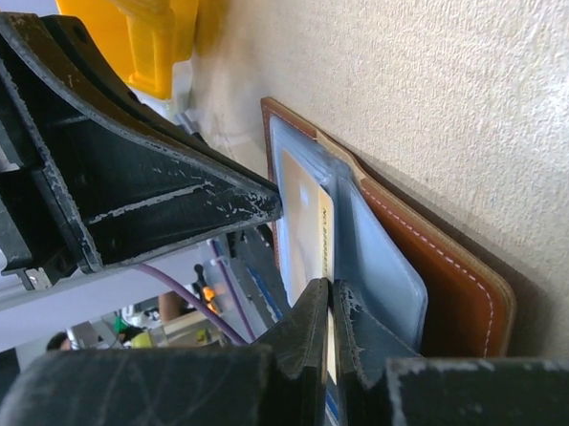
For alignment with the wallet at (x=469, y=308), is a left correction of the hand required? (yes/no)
no
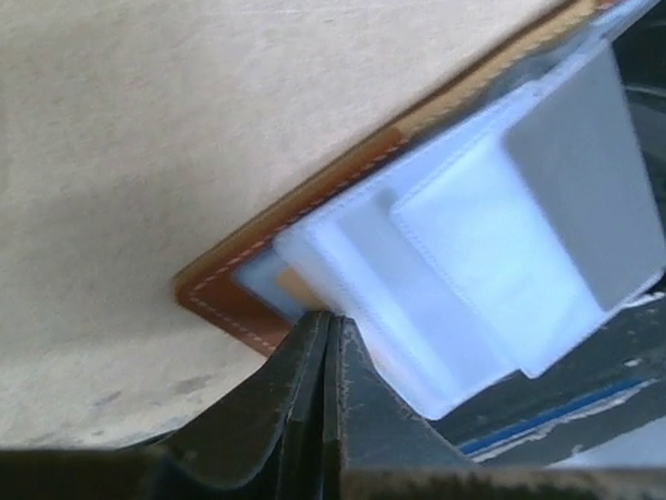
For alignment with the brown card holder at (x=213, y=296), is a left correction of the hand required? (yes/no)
yes
